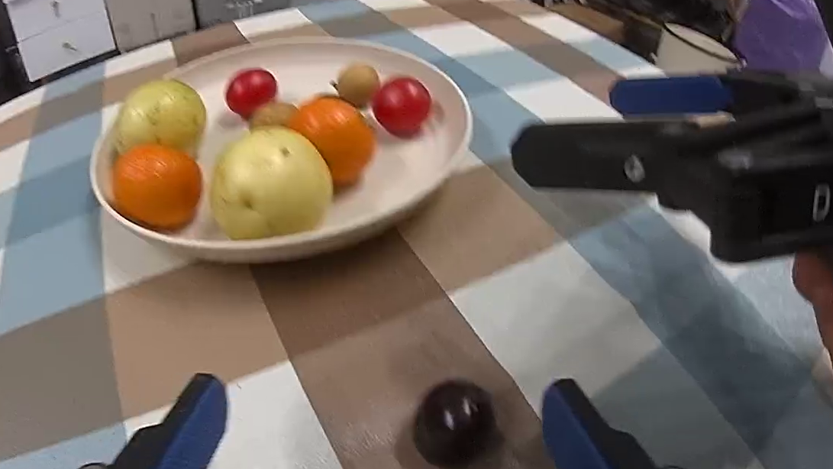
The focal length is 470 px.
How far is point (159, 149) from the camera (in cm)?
17.9
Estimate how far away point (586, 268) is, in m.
0.190
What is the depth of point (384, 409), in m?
0.147
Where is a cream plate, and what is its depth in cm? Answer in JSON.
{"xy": [405, 173], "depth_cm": 22.9}
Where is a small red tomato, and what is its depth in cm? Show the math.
Position in the image: (401, 104)
Opposite edges: (379, 88), (424, 122)
Size in the image = sqrt((424 - 379)**2 + (122 - 88)**2) = 56 px
Real size ~ 2.9 cm
Distance = focal length * real size / size in the image = 470 * 2.9 / 56 = 24.3 cm
